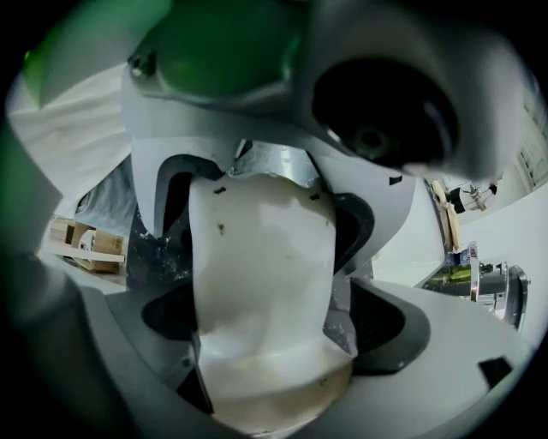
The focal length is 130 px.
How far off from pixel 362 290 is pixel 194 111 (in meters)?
0.120

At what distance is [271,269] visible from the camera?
0.060m

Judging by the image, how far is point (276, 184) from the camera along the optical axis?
65 mm

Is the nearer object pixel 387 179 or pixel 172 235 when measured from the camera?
pixel 387 179

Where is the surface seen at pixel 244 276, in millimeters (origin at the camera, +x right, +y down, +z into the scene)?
(-14, 28, 57)

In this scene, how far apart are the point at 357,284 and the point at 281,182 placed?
0.266 ft

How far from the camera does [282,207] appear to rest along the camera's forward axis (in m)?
0.064

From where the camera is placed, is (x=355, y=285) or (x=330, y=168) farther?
(x=355, y=285)

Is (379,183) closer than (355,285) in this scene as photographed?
Yes

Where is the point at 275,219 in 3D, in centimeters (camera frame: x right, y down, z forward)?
(0.1, 0.1, 6.2)

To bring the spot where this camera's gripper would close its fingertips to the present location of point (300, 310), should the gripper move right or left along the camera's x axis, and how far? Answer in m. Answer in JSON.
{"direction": "right", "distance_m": 0.022}

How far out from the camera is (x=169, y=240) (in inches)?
4.24

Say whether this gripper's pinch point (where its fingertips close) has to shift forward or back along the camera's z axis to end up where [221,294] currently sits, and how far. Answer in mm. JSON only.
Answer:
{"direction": "back", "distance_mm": 53}

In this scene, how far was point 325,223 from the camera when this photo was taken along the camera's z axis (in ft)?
0.230

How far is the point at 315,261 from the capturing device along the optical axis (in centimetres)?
6.8

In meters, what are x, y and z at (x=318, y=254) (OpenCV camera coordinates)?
(0.025, 0.021, 0.069)

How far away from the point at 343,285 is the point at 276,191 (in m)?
0.136

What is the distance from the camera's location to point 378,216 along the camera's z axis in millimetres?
63

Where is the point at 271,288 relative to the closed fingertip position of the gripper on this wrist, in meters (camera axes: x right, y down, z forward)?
(0.006, -0.017, -0.047)

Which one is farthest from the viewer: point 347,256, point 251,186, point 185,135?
point 347,256

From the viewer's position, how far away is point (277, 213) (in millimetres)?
63

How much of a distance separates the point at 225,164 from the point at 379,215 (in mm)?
85

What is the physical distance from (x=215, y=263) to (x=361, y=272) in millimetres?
171

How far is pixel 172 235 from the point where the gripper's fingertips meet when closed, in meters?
0.101

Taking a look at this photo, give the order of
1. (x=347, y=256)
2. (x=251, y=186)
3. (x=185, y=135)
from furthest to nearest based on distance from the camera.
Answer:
(x=347, y=256)
(x=251, y=186)
(x=185, y=135)

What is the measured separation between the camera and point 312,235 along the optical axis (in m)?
0.068

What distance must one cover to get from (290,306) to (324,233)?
1.73 inches
